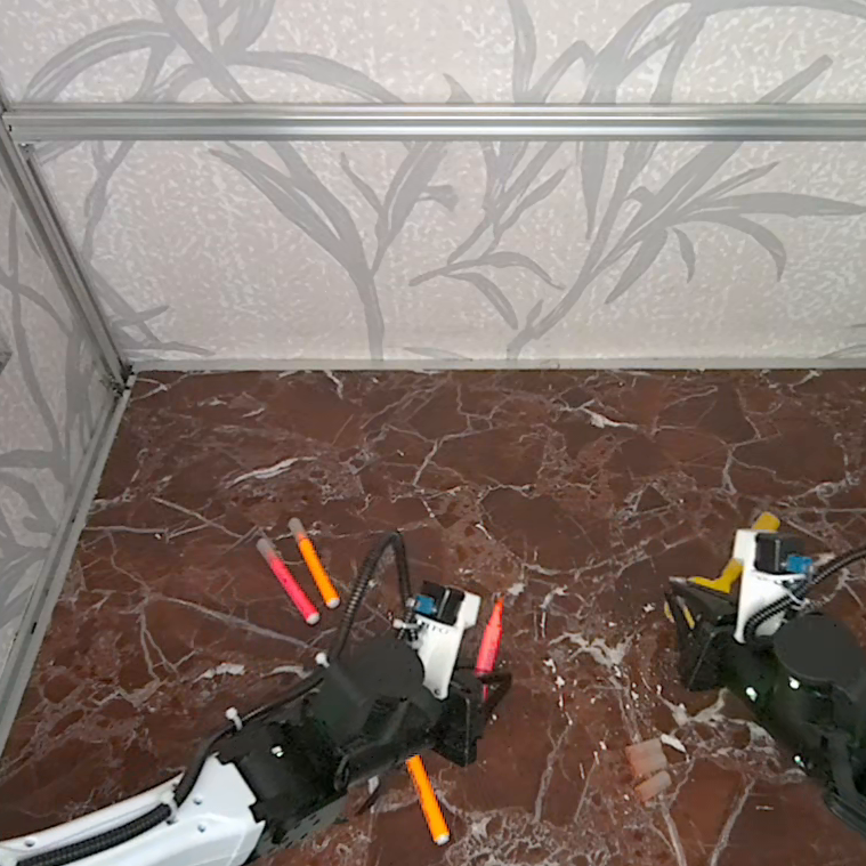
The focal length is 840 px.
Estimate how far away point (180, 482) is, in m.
1.111
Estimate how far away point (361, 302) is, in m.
1.199
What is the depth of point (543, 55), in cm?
93.1
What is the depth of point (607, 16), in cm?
90.2
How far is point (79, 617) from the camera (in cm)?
98.0
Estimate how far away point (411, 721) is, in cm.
68.2
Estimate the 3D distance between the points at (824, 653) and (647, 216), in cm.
68.0
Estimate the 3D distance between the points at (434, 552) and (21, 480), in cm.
52.2
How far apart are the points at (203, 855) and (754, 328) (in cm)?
101.6
